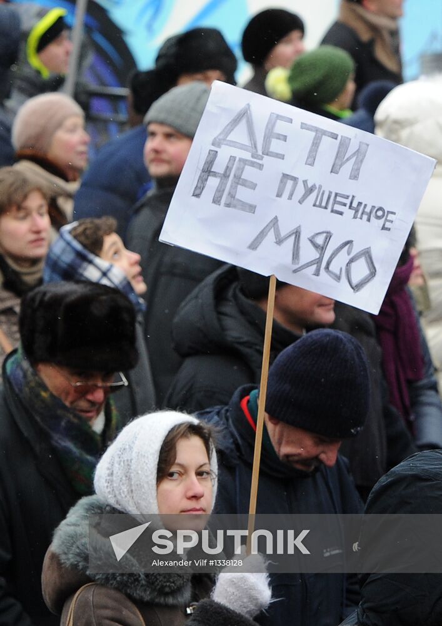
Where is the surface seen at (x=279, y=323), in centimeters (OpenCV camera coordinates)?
(18, 3, 733)

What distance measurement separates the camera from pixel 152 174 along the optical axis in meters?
9.62

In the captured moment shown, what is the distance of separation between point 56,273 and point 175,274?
3.21 ft

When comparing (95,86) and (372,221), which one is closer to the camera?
(372,221)

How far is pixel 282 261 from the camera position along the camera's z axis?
5.80m

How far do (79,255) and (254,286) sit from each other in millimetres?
931

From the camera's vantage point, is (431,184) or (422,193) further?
(431,184)

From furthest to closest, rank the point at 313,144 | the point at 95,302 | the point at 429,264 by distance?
the point at 429,264, the point at 95,302, the point at 313,144

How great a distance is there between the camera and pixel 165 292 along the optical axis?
29.6ft

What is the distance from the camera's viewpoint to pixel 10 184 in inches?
330

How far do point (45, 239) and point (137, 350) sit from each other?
132cm

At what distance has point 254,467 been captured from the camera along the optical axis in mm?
5352

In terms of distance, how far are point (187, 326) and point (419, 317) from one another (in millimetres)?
2451

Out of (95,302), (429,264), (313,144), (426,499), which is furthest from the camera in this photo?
(429,264)

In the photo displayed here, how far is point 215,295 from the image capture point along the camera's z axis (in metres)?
7.58

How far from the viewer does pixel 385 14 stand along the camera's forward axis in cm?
1216

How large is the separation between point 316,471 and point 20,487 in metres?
0.81

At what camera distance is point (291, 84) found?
10367mm

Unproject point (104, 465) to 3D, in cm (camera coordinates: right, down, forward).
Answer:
(-27, 35, 550)

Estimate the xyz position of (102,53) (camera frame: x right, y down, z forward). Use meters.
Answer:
(-0.61, -1.35, 12.60)

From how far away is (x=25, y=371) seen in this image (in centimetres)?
682

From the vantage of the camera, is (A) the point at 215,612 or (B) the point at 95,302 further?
(B) the point at 95,302

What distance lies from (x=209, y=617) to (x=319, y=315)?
2827 millimetres
